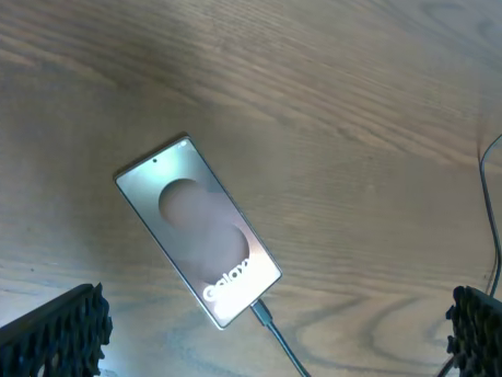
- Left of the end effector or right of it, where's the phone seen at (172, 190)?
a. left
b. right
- a
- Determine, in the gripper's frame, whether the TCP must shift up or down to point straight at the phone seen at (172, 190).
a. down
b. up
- a
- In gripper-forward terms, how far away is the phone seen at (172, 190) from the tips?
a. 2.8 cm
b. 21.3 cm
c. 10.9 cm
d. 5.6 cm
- b
